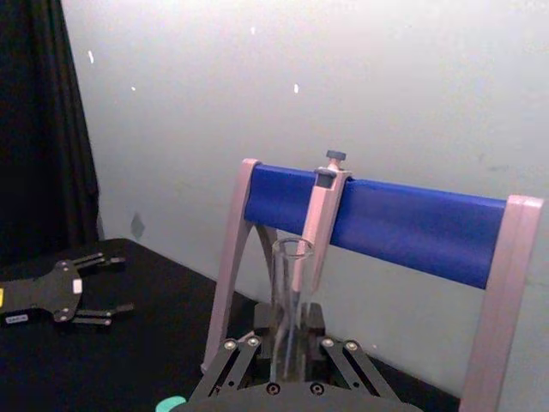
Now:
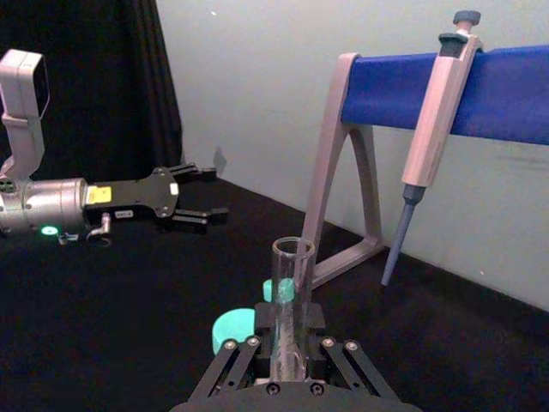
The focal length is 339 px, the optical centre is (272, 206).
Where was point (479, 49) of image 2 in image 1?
[349, 177]
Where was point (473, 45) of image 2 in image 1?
[342, 177]
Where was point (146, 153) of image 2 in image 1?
[57, 214]
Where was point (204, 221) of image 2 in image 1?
[108, 322]
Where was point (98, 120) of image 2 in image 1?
[0, 182]
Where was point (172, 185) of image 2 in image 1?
[76, 282]
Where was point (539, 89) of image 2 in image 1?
[389, 218]
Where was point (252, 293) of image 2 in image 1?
[160, 386]
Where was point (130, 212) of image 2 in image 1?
[25, 316]
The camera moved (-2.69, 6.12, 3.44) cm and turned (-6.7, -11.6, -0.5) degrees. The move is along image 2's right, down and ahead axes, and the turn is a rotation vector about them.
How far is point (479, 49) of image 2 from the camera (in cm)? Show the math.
Match in image 1: (349, 177)
Lens distortion: small
Corrected for the turn = (349, 177) rotated by (6.7, 11.6, 0.5) degrees = (428, 134)
Shift in y = 134 - 49 = 85 px
Pixels from centre = 134 - 206 = -72 px
Depth = (focal length · move down - pixels from centre · move ahead) / shift = (339 · 6.12 - (-72) · 3.44) / 85 = (2074.68 - (-247.68)) / 85 = 2322.36 / 85 = 27.3 cm
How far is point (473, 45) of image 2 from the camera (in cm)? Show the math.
Match in image 1: (342, 177)
Lens distortion: small
Corrected for the turn = (342, 177) rotated by (6.7, 11.6, 0.5) degrees = (420, 134)
Shift in y = 134 - 45 = 89 px
Pixels from centre = 134 - 206 = -72 px
Depth = (focal length · move down - pixels from centre · move ahead) / shift = (339 · 6.12 - (-72) · 3.44) / 89 = (2074.68 - (-247.68)) / 89 = 2322.36 / 89 = 26.1 cm
